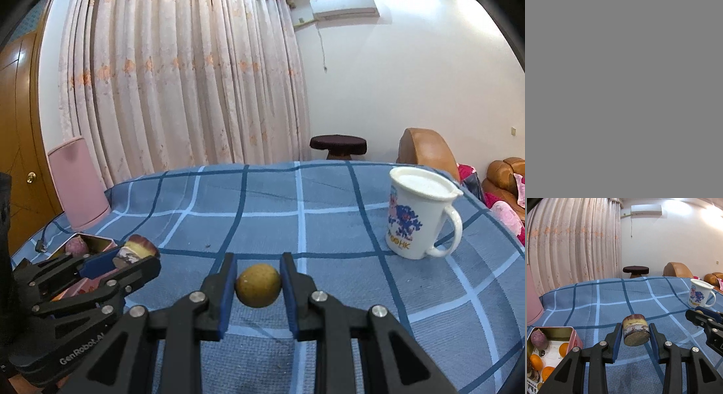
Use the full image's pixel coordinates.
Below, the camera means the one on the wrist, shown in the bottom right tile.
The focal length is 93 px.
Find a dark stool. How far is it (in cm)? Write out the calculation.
Position in the image: (635, 270)
Edge pixels: (625, 272), (649, 270)
Span in the image = sqrt((649 - 625)^2 + (272 - 270)^2) = 24 px
Physical span: about 53.3 cm
Depth = focal length * physical span / span in the image = 93 * 53.3 / 24 = 206.5 cm
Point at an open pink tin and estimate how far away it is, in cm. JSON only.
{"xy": [573, 333], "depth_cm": 13.8}
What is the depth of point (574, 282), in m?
1.085
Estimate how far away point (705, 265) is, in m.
1.895
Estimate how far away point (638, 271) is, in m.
1.961
